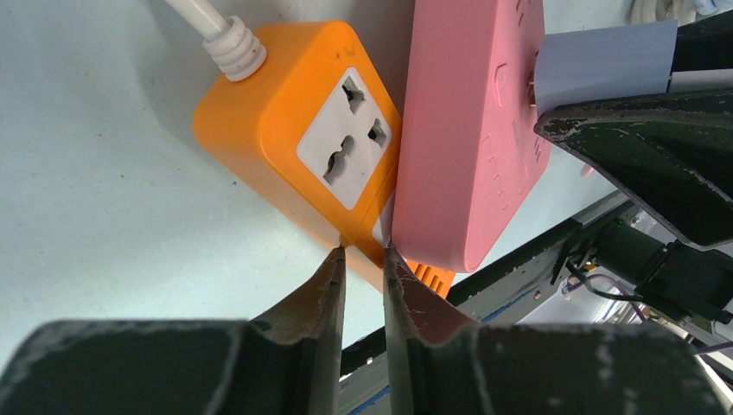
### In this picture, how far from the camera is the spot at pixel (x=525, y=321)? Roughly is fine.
About 48 centimetres.

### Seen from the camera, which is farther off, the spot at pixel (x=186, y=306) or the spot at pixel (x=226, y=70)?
The spot at pixel (x=186, y=306) is more distant.

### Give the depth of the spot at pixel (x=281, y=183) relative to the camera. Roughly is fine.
10 centimetres from the camera.

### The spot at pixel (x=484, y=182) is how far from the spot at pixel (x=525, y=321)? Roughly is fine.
Looks like 42 centimetres.

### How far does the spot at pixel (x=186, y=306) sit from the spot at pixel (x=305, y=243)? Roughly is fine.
It comes to 6 centimetres.

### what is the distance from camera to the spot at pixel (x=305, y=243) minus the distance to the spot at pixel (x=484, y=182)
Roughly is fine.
5 centimetres farther.

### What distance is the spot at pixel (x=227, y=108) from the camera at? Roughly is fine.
Looks like 10 centimetres.

